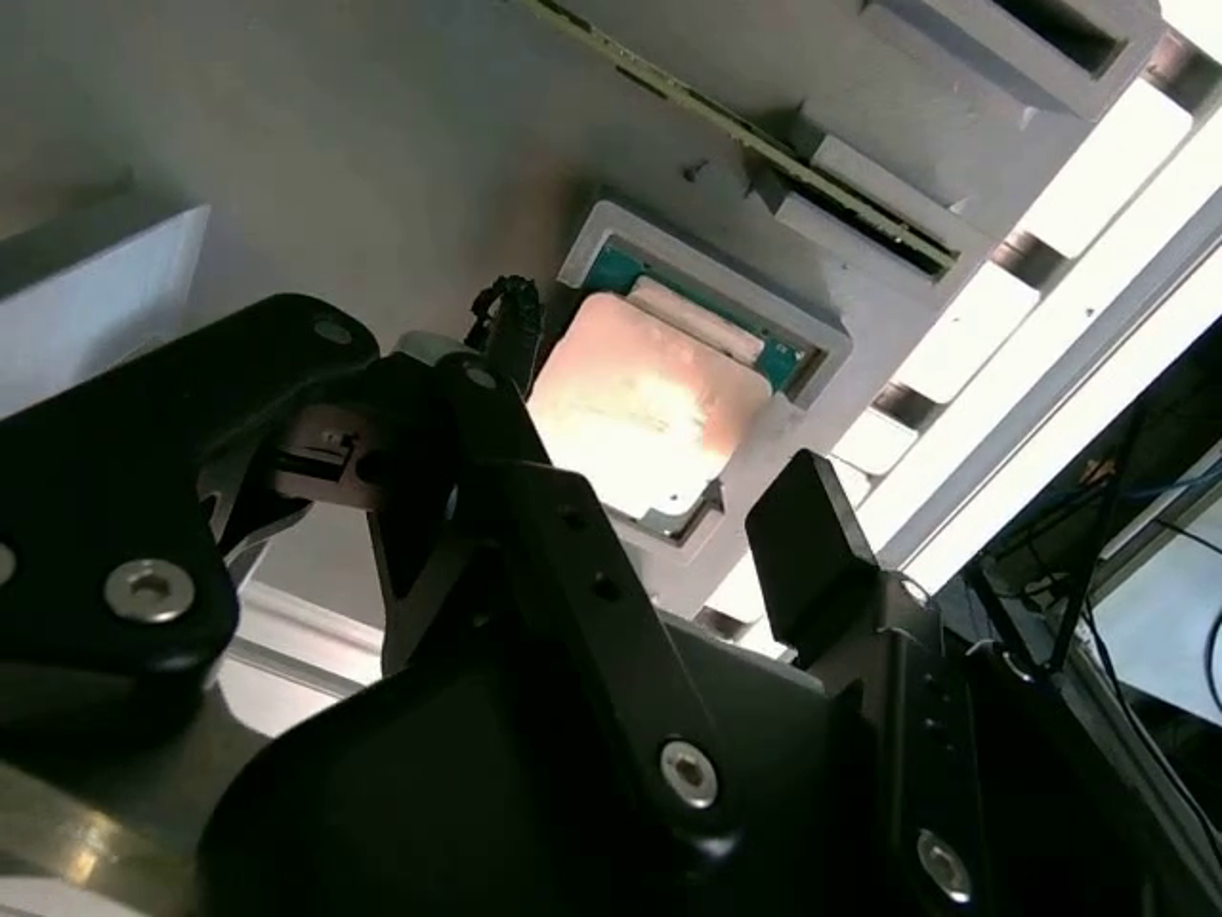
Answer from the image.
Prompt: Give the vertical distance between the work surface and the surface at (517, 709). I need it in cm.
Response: 10.2

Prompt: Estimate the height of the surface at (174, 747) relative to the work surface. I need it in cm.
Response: 11.1

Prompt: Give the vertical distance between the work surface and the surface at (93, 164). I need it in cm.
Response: 0.0

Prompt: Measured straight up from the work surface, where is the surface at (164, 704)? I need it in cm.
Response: 11.0

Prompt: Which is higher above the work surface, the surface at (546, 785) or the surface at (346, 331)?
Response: surface at (546, 785)

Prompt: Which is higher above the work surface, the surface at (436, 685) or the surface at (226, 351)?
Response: surface at (436, 685)

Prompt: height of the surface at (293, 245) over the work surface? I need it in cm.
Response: 0.0

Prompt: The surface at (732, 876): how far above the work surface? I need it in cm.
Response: 11.4

